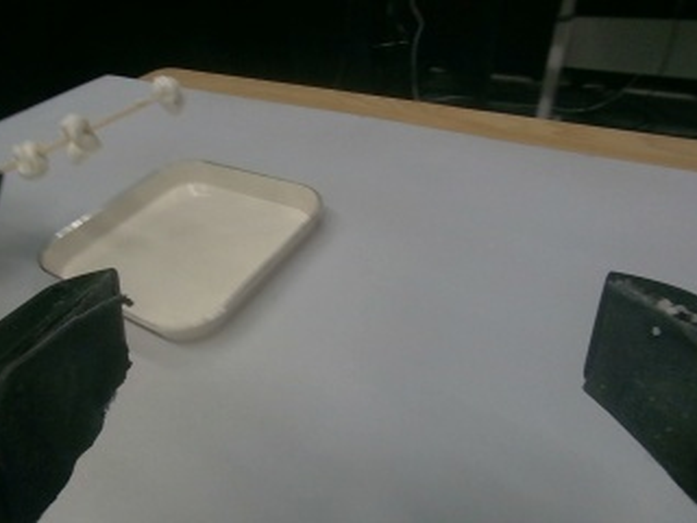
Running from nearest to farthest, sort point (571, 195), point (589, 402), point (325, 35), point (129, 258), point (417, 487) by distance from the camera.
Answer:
point (417, 487) < point (589, 402) < point (129, 258) < point (571, 195) < point (325, 35)

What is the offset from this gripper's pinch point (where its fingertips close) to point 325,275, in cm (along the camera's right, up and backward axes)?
(-1.3, -0.2, -17.7)

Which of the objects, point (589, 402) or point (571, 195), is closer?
point (589, 402)

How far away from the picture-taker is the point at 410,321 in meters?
0.258

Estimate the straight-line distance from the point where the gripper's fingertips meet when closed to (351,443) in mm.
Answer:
118

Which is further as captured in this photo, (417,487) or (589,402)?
(589,402)

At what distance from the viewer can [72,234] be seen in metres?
0.311

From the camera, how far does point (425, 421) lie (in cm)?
21.3

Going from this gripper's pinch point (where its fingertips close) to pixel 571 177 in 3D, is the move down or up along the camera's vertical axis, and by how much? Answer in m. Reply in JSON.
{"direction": "up", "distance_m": 0.067}

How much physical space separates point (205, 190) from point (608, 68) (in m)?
1.480

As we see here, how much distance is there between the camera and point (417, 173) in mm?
376

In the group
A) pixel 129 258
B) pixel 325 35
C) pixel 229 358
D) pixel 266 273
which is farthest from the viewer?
pixel 325 35

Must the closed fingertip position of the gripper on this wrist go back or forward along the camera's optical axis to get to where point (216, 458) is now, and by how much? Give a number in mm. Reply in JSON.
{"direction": "forward", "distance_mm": 90}

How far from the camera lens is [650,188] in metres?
0.341

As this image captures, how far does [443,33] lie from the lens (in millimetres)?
1711

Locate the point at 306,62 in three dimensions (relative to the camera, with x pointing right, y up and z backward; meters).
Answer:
(-0.146, 0.674, -1.590)

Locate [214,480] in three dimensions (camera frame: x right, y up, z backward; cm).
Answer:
(-5.7, -9.3, -19.5)

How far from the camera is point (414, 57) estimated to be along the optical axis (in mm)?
1792

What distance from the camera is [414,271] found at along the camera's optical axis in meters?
0.288

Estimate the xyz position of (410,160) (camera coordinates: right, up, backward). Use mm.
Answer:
(49, 82, -391)

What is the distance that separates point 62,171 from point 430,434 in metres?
0.399

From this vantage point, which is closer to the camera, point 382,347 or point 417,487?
point 417,487

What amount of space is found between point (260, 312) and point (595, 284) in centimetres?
18.7

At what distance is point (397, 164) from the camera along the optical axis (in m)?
0.388

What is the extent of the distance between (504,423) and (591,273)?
116mm

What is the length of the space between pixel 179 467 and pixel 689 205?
34.0 cm

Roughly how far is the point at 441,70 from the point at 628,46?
610 millimetres
